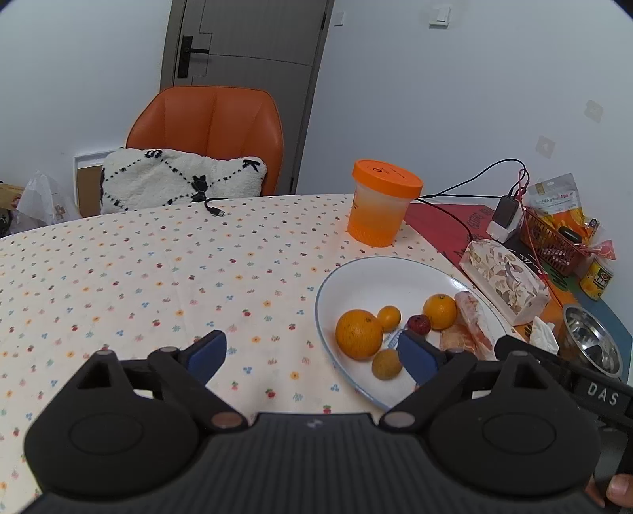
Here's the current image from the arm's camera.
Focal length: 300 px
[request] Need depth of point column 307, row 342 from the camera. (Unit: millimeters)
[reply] 266
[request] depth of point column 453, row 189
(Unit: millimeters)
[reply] 932
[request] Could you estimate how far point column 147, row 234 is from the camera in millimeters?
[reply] 352
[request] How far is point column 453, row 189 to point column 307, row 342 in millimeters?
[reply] 896
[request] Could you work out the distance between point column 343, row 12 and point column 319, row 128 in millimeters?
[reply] 750
